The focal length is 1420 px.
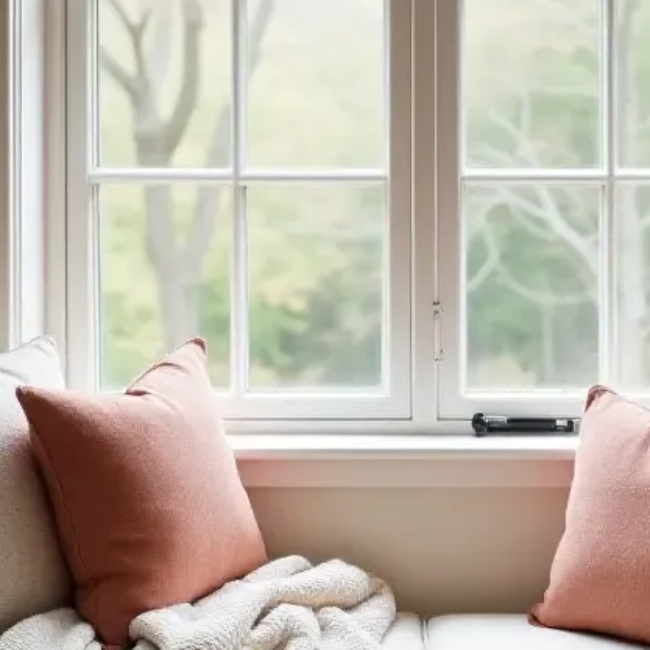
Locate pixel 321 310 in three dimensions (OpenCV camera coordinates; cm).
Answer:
(-1, -3, 280)

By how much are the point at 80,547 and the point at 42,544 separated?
0.25 ft

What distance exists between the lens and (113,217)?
2.81 meters

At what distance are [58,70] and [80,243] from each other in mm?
338

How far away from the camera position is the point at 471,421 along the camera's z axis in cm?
277

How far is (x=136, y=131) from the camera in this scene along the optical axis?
2.79m

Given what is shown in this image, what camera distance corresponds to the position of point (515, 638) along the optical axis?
2.42 metres

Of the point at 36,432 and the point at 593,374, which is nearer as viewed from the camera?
the point at 36,432

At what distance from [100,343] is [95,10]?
65 cm

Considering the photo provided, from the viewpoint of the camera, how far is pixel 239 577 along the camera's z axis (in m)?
2.51

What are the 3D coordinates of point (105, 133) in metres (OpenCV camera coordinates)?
(-0.43, -0.38, 2.80)

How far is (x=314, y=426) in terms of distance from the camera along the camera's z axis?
110 inches

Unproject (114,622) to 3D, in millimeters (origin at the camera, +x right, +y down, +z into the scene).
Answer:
(-323, 457, 2304)

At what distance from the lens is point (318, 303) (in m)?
2.79

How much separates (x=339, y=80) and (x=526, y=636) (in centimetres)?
109

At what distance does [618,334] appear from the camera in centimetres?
276

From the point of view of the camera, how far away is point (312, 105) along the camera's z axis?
2747 millimetres

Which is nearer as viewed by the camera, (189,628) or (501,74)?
(189,628)

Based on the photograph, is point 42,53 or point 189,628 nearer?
point 189,628

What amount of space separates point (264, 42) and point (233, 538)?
37.2 inches

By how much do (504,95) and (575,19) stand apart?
0.20 metres
